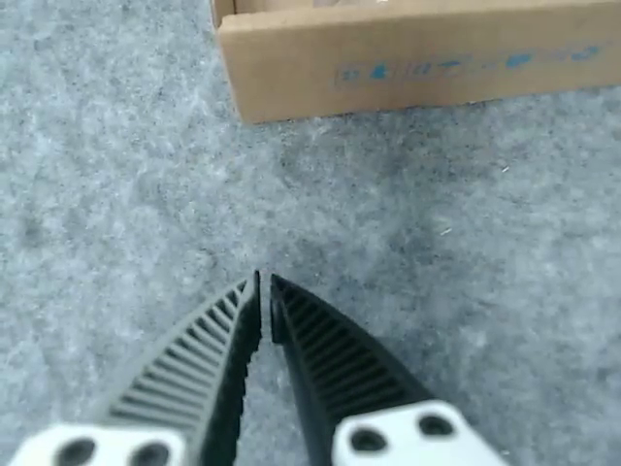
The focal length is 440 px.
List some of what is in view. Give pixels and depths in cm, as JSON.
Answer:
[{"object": "fuzzy grey desk", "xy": [116, 175], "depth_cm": 17.0}]

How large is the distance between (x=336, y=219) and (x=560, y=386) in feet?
0.309

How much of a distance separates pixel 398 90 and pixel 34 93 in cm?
14.4

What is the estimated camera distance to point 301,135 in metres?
0.170

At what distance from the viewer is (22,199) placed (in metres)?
0.169

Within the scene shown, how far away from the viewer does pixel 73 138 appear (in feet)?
0.566

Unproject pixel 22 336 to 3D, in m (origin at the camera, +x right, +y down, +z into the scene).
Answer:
(-0.105, 0.036, 0.160)

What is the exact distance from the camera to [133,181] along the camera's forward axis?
0.169m

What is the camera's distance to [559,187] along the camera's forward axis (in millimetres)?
160

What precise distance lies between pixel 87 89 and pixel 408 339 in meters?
0.157

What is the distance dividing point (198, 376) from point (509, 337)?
0.109 meters

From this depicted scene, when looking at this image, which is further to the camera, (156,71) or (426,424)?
(156,71)

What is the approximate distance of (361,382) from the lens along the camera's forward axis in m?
0.092

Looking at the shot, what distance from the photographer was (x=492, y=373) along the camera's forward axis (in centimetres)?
14.9

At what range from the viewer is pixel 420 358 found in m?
0.151

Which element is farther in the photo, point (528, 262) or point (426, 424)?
point (528, 262)

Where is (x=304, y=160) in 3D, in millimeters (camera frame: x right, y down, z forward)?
(-2, -29, 168)
